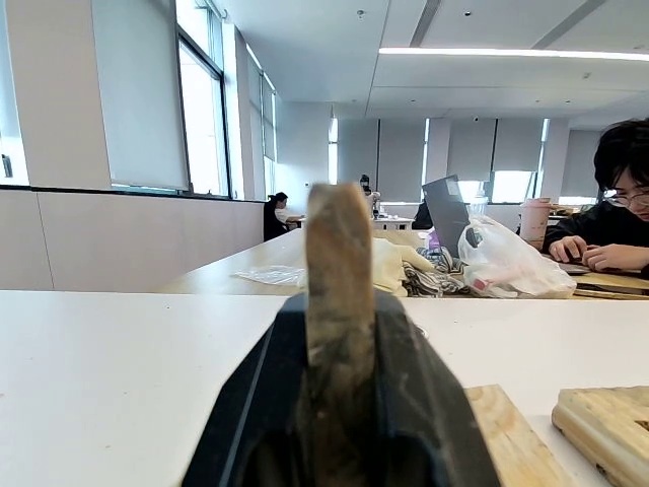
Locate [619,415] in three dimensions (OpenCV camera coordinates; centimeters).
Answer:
(12.9, 6.7, 13.7)

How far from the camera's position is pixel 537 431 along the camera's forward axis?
153mm

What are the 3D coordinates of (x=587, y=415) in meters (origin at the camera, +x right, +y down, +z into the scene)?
(0.117, 0.068, 0.141)

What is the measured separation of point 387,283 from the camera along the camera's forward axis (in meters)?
0.380

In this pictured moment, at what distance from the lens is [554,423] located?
15.8 centimetres

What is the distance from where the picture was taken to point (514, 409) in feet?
0.480

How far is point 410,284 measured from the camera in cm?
39.6

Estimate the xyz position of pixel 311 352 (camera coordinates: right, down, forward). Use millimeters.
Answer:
(-4, 17, 62)

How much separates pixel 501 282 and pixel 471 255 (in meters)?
0.091

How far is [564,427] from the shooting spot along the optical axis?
15.1 cm

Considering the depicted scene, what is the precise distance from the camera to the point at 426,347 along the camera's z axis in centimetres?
6.4

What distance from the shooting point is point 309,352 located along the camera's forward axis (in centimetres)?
6.2

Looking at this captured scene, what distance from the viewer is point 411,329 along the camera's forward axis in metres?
0.066

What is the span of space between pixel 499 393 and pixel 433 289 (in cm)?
22.9
